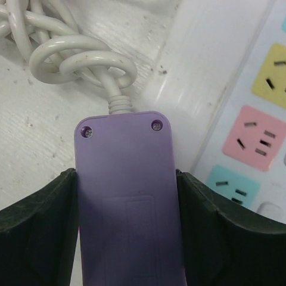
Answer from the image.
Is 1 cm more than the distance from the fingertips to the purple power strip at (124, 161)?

no

